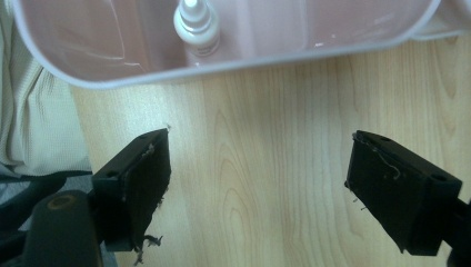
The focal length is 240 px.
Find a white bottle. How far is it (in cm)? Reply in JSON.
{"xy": [194, 17], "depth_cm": 13.8}
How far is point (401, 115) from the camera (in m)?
0.231
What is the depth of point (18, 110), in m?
0.241
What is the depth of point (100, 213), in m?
0.066
